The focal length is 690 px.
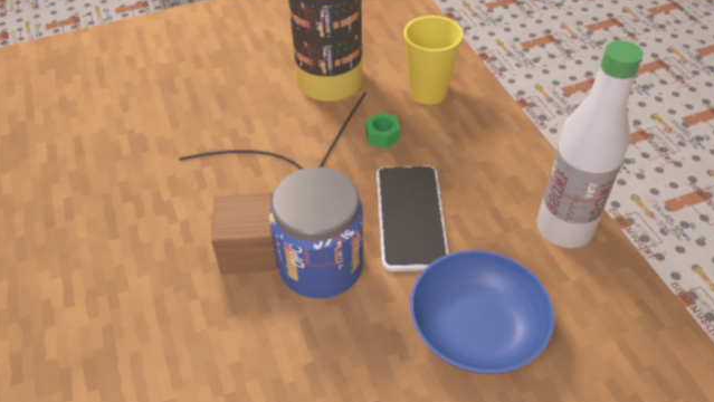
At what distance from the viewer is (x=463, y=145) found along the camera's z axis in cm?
83.1

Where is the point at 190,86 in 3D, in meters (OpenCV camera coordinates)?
(-0.222, -0.153, 0.911)

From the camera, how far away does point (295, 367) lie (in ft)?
2.12

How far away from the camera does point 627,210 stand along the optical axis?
1.72 metres

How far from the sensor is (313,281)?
26.17 inches

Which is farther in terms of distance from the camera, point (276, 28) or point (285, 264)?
point (276, 28)

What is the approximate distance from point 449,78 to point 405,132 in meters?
0.09

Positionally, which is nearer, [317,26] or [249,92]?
[317,26]

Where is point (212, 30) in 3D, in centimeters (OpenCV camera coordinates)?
(-20.9, -24.8, 99.1)

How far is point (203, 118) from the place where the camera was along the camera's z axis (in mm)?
869

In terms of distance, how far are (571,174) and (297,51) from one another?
373 millimetres

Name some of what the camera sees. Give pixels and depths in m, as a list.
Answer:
- cup (431,63): 0.819 m
- nut (382,124): 0.844 m
- jar (317,232): 0.613 m
- block (243,233): 0.674 m

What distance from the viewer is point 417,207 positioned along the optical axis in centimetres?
75.9

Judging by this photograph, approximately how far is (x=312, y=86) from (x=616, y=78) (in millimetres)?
404

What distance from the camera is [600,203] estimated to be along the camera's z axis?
683mm

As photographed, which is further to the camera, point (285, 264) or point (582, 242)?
point (582, 242)

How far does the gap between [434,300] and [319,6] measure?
13.96 inches

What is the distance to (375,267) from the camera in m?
0.72
